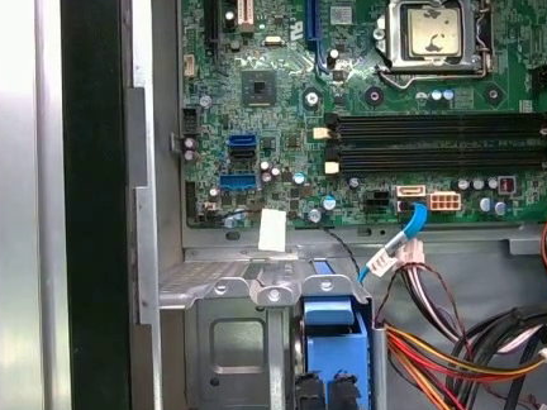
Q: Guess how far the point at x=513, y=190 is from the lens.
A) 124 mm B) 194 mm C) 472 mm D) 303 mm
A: D
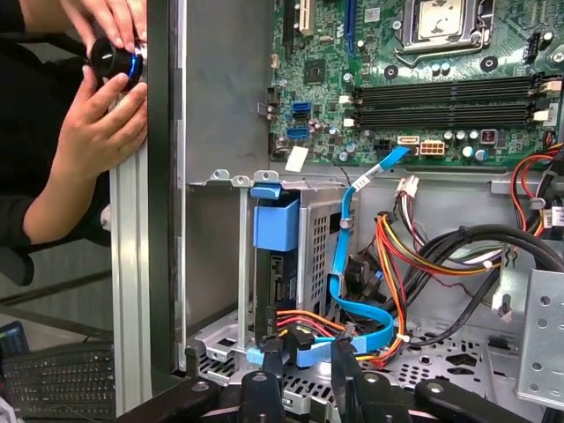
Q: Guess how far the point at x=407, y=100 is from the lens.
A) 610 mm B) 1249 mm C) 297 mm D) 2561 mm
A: C
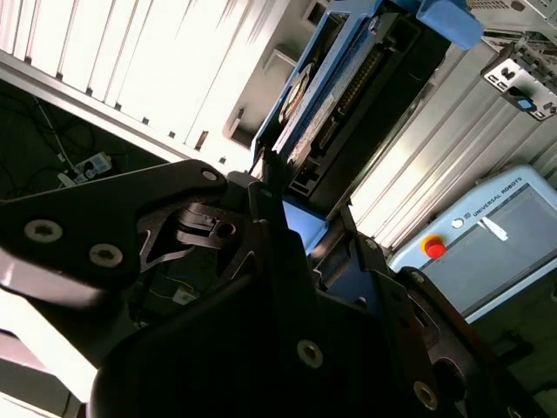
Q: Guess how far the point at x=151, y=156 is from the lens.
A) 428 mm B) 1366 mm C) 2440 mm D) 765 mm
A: B
